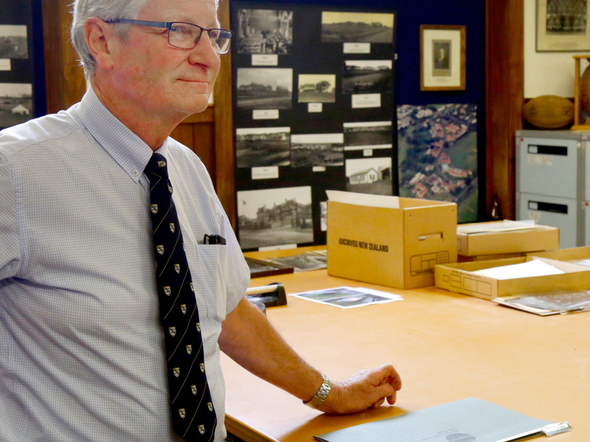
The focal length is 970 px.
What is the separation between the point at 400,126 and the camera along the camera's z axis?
5303mm

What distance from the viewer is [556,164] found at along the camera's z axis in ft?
17.0

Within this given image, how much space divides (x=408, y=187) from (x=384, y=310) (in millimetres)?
2834

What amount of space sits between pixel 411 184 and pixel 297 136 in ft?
2.50

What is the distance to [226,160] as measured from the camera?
15.3ft

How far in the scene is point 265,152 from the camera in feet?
16.3

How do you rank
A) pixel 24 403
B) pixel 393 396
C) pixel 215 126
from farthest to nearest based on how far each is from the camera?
pixel 215 126
pixel 393 396
pixel 24 403

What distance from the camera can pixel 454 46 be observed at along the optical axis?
541cm

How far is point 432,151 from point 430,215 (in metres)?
2.56

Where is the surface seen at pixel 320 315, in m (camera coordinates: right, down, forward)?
(0.07, 0.25, 2.58)

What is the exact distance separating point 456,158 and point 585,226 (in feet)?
2.81

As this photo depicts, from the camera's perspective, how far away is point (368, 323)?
246cm

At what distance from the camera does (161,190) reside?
1493 mm

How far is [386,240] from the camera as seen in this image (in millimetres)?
2938

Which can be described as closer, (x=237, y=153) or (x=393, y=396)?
(x=393, y=396)

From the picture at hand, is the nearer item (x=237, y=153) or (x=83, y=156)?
(x=83, y=156)

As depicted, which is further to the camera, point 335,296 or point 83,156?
point 335,296

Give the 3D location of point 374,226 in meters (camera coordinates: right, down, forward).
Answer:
(0.24, 0.02, 2.97)

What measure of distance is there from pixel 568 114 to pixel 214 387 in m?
4.33

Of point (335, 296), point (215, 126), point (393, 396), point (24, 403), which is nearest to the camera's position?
point (24, 403)

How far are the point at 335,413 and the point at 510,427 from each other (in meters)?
0.34

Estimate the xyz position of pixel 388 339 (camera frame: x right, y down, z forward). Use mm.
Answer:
(222, 282, 2283)

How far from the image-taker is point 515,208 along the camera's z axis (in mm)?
5515
